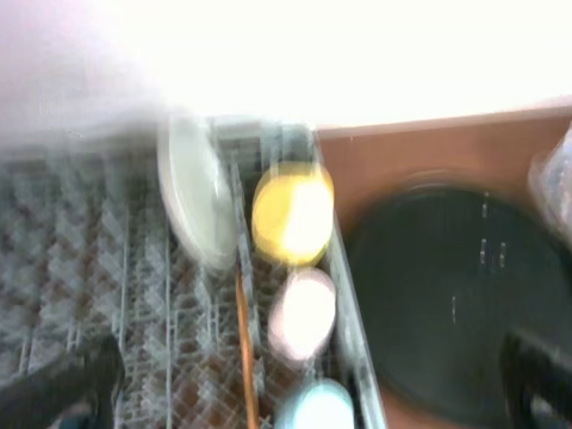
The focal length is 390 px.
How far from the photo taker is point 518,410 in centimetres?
8.3

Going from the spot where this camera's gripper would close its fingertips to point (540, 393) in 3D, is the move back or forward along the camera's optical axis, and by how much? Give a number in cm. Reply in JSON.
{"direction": "back", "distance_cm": 1.9}

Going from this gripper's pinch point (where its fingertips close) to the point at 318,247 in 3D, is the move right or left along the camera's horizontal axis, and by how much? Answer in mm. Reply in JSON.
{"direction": "right", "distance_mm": 33}

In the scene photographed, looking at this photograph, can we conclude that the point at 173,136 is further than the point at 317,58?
No

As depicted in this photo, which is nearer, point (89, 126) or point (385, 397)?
point (385, 397)

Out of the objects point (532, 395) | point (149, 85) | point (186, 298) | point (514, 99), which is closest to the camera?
point (532, 395)

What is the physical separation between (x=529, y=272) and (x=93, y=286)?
0.60 meters

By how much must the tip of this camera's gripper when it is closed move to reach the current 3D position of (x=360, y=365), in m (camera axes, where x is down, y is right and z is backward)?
(0.117, 0.069, -0.287)

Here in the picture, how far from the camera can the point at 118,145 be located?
53.8cm

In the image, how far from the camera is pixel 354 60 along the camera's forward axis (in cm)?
56.9

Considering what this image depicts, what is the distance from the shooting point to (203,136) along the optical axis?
1.780 feet

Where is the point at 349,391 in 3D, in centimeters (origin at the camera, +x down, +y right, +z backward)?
(20.5, 7.4, -44.3)

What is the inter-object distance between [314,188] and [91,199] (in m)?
0.32

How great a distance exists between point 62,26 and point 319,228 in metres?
0.39

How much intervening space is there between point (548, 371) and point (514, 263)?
1.797 ft

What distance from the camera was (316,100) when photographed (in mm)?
625

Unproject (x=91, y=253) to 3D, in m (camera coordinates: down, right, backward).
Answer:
(0.051, -0.256, -0.528)

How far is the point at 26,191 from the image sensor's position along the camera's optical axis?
1.784 ft

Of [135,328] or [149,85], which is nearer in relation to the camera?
[135,328]

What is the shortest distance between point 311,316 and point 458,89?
1.595 ft

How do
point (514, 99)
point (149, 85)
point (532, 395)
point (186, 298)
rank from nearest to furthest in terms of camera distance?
point (532, 395)
point (186, 298)
point (149, 85)
point (514, 99)

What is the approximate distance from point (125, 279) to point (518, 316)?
524mm

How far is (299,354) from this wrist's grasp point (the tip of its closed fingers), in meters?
0.36

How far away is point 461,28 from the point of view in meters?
0.55

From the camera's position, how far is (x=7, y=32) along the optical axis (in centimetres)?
47.5

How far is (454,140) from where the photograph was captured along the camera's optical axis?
67.2 centimetres

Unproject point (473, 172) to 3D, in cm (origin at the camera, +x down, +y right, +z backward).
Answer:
(-7.2, 31.9, -63.5)
